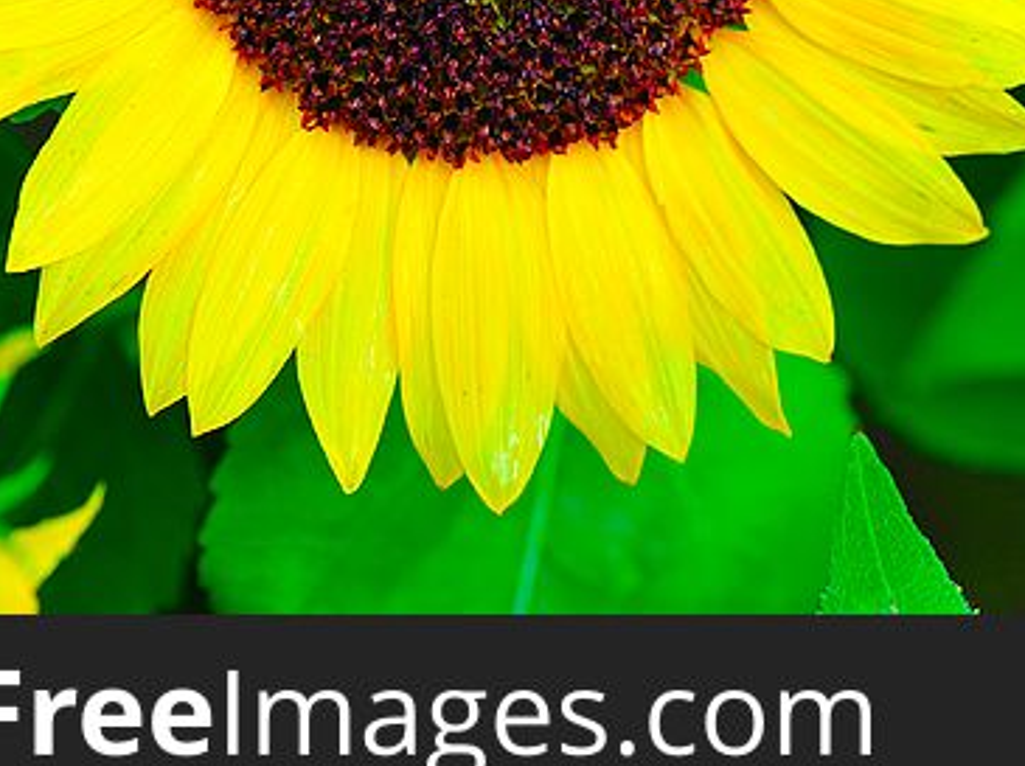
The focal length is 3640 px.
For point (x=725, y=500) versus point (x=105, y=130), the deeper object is point (x=725, y=500).
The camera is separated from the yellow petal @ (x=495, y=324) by 343 millimetres.
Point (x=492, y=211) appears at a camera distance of 346 millimetres.
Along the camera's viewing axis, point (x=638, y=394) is 342 millimetres out.
